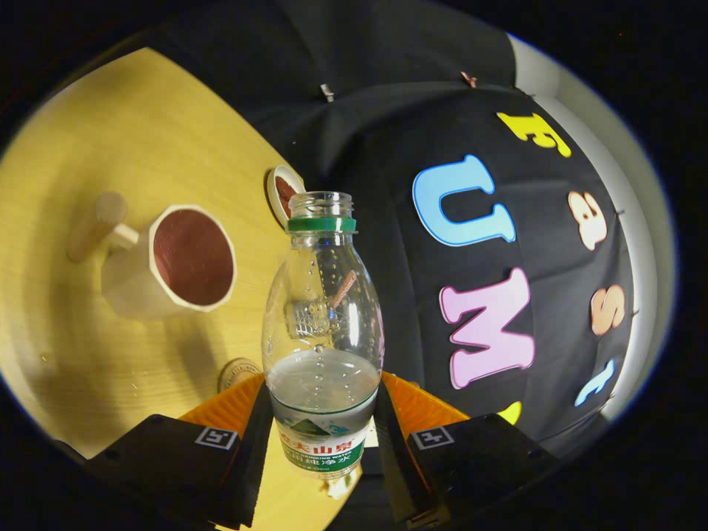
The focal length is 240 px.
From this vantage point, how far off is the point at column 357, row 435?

10.1cm

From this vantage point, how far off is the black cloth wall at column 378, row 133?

77.8cm

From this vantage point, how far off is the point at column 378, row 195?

72.3cm

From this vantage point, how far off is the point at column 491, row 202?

64.8cm

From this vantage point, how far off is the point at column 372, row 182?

73.7cm

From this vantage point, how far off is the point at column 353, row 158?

77.5cm

